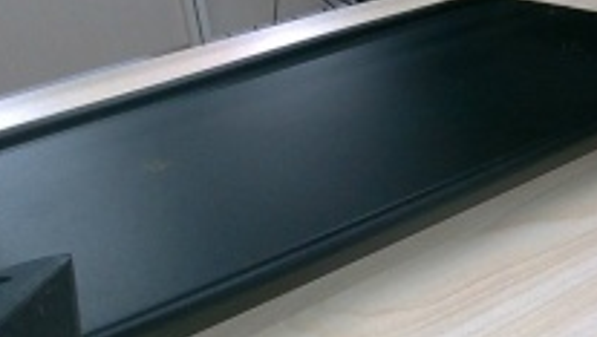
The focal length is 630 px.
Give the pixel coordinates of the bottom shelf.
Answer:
[284,154]

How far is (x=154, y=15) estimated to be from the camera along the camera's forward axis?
1461mm

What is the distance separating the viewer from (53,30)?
1.350 m

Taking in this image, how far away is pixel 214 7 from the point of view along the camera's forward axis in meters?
1.541

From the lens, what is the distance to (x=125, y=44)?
4.717ft

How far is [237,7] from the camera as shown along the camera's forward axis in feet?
5.151
